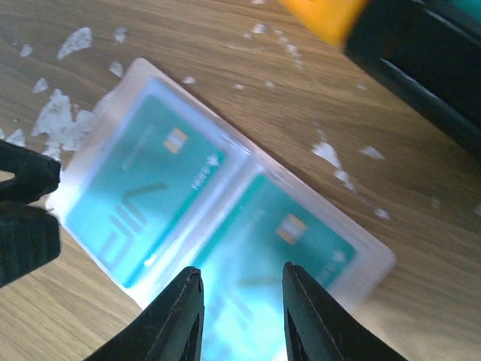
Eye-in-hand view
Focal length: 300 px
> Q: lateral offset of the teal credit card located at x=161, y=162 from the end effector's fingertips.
left: 41 mm
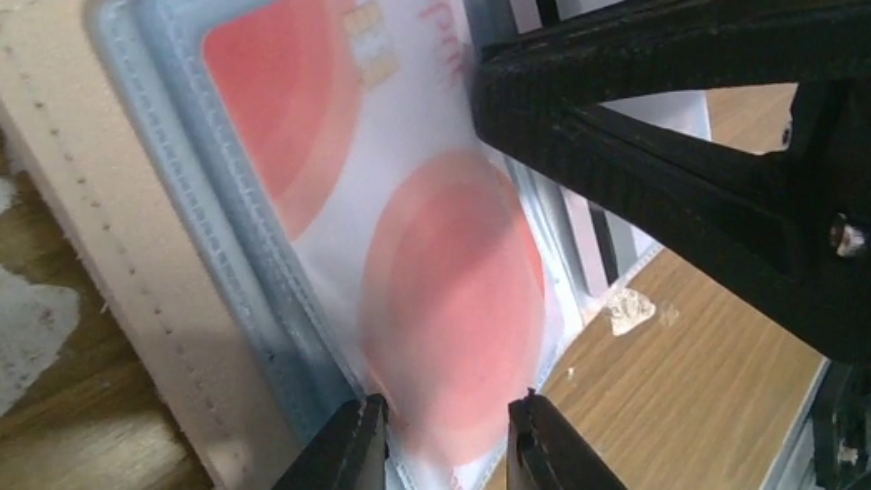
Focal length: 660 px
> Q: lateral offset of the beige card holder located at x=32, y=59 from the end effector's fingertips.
left: 44 mm
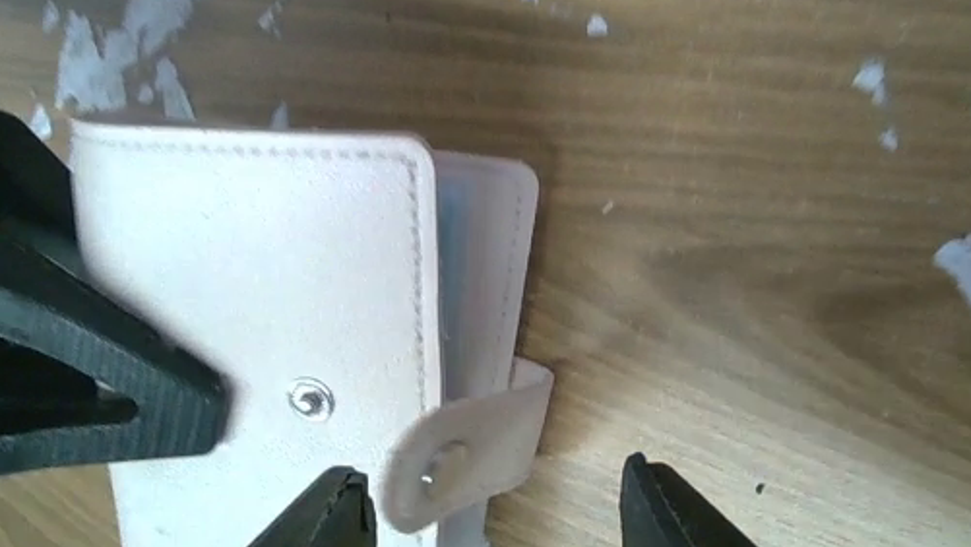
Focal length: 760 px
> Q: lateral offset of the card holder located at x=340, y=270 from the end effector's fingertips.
left: 26 mm
